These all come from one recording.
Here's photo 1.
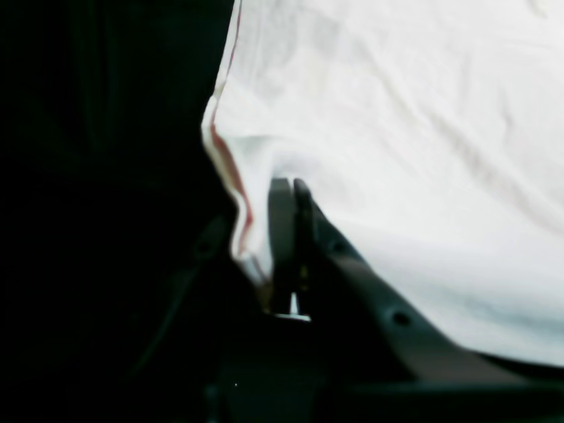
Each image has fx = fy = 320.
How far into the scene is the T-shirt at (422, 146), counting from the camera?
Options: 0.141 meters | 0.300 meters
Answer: 0.300 meters
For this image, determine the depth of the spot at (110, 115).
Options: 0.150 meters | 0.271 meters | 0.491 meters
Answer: 0.271 meters
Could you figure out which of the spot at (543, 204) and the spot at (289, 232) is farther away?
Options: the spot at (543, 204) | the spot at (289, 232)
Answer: the spot at (543, 204)
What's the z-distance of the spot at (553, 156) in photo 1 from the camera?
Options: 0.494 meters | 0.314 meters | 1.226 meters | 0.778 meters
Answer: 0.314 meters
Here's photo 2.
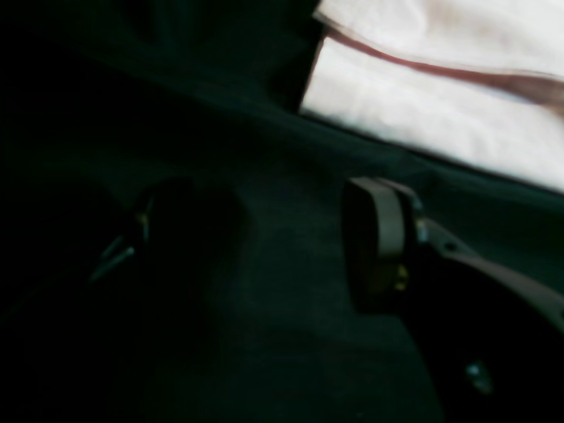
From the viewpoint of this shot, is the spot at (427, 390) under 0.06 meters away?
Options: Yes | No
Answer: No
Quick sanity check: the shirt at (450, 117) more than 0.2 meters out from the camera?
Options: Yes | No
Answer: No
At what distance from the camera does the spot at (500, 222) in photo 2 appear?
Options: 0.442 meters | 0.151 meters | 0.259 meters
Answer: 0.151 meters
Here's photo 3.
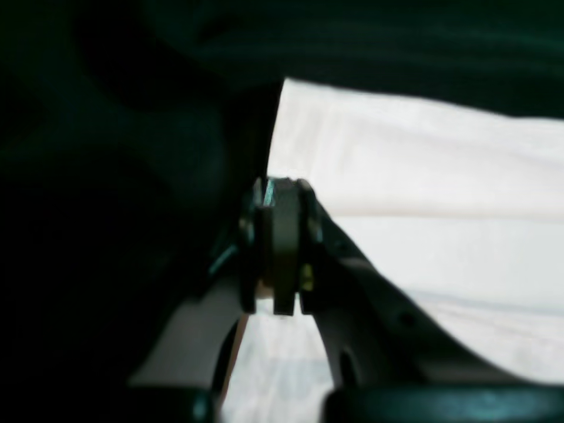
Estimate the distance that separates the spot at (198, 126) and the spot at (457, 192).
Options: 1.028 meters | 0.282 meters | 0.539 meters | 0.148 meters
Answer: 0.148 meters
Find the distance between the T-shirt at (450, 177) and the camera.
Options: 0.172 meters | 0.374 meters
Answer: 0.172 meters
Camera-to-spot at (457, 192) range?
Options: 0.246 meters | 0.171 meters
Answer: 0.171 meters
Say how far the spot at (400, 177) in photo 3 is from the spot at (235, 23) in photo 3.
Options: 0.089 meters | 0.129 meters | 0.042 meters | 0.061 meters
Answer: 0.129 meters
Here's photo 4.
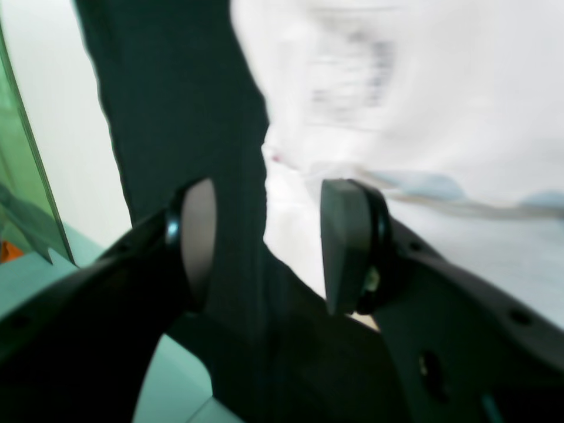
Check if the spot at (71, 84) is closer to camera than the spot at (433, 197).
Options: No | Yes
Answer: No
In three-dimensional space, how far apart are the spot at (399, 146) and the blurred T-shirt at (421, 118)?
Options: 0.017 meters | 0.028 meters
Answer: 0.017 meters
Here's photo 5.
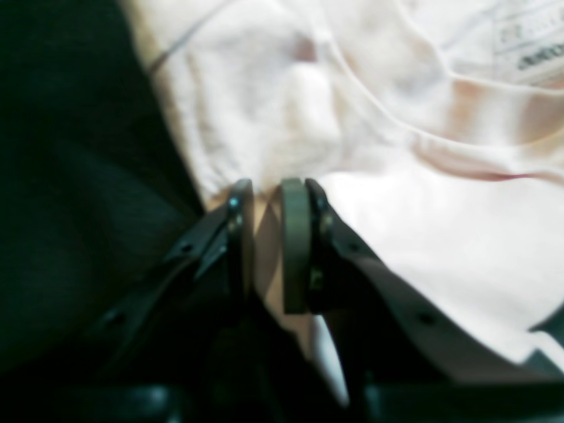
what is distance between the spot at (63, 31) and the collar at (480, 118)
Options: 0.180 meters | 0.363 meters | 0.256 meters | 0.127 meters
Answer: 0.180 meters
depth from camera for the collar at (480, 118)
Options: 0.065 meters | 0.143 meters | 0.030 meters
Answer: 0.143 meters
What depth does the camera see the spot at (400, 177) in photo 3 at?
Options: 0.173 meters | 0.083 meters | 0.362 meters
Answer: 0.173 meters
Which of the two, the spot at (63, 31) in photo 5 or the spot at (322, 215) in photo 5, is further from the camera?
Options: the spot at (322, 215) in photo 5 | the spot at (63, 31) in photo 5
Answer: the spot at (63, 31) in photo 5
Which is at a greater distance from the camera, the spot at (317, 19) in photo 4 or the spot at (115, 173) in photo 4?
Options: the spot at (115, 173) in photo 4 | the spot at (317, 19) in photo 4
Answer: the spot at (115, 173) in photo 4
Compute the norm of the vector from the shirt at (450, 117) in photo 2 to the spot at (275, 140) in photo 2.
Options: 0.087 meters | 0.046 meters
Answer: 0.087 meters
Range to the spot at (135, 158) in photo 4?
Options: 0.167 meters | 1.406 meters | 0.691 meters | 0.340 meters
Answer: 0.340 meters
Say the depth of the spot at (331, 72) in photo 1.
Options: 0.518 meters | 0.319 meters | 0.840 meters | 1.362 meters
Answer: 0.319 meters
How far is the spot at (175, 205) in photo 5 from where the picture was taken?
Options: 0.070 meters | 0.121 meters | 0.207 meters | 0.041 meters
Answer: 0.121 meters
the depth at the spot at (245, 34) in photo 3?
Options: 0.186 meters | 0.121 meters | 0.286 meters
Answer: 0.186 meters
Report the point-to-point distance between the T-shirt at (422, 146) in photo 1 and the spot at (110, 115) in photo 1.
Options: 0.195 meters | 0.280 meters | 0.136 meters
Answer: 0.280 meters
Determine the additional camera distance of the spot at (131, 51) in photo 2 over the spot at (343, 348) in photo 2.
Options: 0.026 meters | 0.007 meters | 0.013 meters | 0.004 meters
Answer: 0.026 meters
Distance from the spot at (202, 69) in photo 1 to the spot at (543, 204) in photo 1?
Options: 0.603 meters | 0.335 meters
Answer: 0.335 meters
